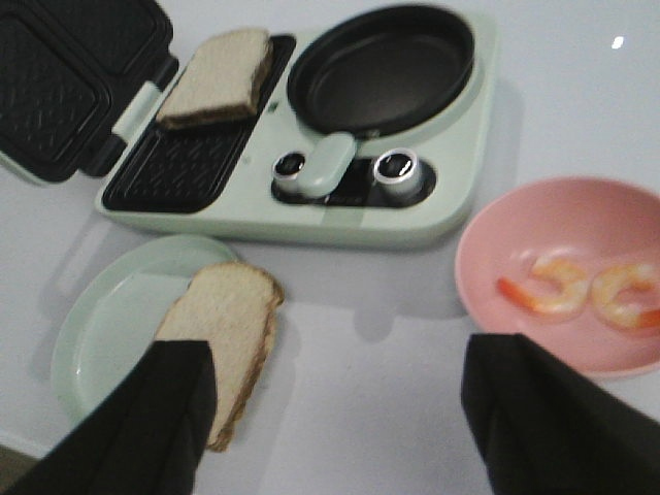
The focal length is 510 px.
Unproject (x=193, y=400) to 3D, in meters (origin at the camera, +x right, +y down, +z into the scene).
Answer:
(-0.025, 0.031, 0.095)

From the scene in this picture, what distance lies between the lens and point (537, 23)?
507 millimetres

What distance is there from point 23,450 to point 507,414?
1.534ft

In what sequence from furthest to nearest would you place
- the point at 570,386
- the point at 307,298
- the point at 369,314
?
the point at 307,298
the point at 369,314
the point at 570,386

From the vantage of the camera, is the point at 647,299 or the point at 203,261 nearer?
the point at 647,299

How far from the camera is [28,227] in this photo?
1.976ft

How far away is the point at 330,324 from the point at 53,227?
380mm

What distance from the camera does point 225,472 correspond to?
0.350m

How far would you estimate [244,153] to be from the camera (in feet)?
1.461

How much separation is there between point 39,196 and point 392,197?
487 mm

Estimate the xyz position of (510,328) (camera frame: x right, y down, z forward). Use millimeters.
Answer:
(116, 58, 321)

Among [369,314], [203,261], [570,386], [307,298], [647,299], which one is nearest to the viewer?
[570,386]

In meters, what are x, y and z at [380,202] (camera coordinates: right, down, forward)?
(0.038, -0.023, 0.361)

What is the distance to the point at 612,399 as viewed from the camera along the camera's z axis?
76 mm

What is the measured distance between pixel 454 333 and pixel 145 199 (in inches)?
11.52

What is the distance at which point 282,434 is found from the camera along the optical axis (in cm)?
35.3

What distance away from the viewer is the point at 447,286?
1.225 feet

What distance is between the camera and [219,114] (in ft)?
1.578

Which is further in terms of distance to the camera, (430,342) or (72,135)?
(72,135)

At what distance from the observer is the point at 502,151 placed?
0.426m

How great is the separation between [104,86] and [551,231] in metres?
0.434

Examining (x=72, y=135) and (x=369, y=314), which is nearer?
(x=369, y=314)
